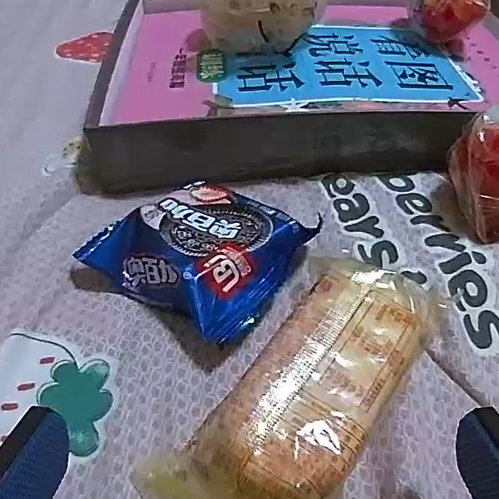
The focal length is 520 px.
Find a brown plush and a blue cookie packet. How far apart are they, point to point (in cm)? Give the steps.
Brown plush: pixel (264, 7), depth ≈ 29.8 cm
Blue cookie packet: pixel (196, 256), depth ≈ 17.8 cm
Difference in the image plane ≈ 16.2 cm
Depth difference = 29.8 - 17.8 = 12.0 cm
Distance = sqrt(difference in the image plane^2 + depth difference^2) = sqrt(16.2^2 + 12.0^2) = 20.2 cm
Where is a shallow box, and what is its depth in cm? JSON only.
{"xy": [343, 152], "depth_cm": 24.6}
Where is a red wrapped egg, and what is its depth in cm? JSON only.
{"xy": [445, 5], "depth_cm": 31.8}
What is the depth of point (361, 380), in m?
0.140
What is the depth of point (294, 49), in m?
0.337
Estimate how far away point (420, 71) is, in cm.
32.1
